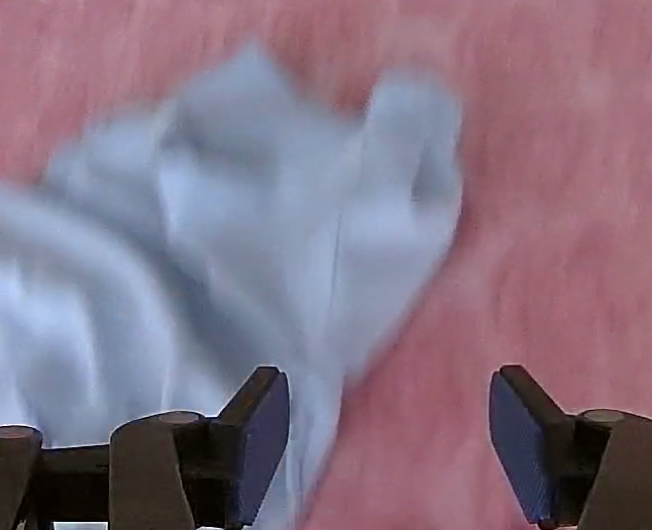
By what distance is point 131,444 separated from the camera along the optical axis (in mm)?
93

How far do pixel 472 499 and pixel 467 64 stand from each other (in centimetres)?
36.2

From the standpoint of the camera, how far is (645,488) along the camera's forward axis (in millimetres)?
77

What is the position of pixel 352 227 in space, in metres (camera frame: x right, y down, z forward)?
(0.018, -0.026, 0.523)

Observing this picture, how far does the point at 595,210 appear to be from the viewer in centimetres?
50.7

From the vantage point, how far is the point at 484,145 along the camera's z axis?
22.29 inches

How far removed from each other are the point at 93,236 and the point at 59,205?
7.1 centimetres

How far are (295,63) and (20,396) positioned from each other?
37.4 cm

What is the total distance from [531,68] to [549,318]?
231 mm

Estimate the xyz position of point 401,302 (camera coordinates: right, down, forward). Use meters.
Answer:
(0.050, 0.025, 0.511)

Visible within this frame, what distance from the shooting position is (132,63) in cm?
74.3

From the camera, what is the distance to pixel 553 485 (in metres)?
0.095

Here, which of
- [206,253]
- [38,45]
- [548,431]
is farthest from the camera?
[38,45]

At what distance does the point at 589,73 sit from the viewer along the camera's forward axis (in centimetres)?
57.5

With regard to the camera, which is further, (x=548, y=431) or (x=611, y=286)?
(x=611, y=286)

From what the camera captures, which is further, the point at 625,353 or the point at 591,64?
the point at 591,64

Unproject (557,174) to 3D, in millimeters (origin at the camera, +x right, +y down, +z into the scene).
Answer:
(168, -65, 533)

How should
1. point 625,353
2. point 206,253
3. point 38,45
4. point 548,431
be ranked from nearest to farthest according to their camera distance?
point 548,431 < point 625,353 < point 206,253 < point 38,45

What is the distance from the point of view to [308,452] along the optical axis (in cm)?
47.0

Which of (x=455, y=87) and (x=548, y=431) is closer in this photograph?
(x=548, y=431)

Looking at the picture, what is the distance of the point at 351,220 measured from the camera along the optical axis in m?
0.525

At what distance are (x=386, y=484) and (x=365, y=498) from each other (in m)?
0.015

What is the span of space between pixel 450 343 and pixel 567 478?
39.6cm
